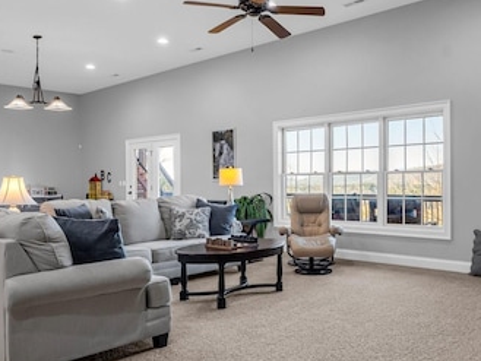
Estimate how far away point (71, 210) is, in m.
4.12
